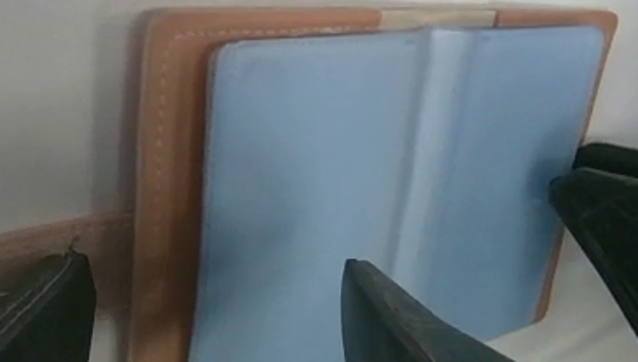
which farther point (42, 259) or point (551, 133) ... point (551, 133)
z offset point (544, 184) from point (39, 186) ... 10.2 cm
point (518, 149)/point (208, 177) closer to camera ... point (208, 177)
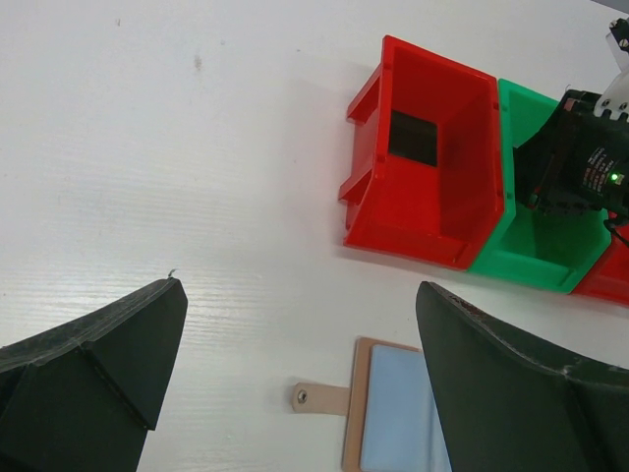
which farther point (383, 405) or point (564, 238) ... point (564, 238)
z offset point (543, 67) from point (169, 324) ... 42.0 cm
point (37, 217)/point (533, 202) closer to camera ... point (37, 217)
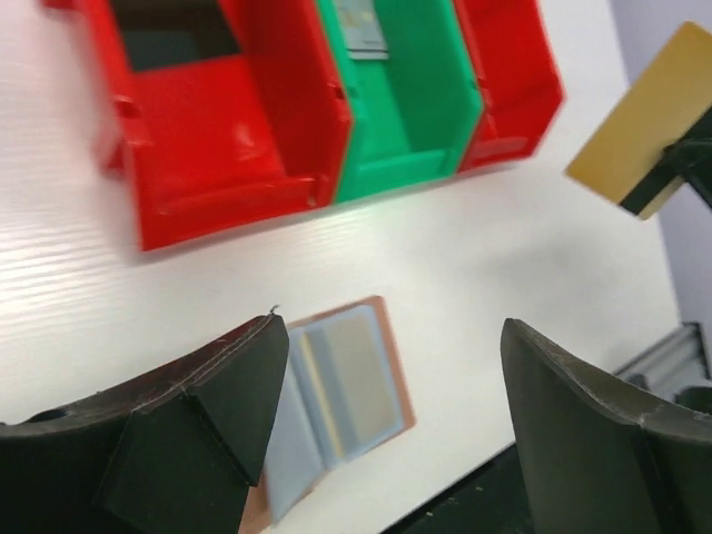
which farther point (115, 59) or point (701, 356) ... point (701, 356)
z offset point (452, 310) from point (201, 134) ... 10.0 cm
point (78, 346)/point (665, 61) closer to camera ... point (665, 61)
